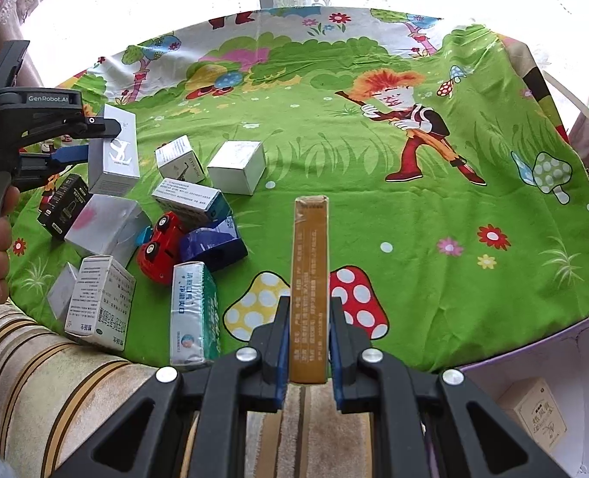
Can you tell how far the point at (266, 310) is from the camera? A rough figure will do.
Around 18 centimetres.

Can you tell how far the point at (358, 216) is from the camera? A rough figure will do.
Around 22 centimetres.

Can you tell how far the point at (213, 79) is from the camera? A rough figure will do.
Around 43 centimetres.

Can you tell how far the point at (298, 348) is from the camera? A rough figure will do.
Around 9 centimetres.

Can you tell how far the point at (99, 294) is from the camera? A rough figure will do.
Around 16 centimetres.

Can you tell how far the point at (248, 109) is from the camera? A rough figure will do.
Around 36 centimetres.

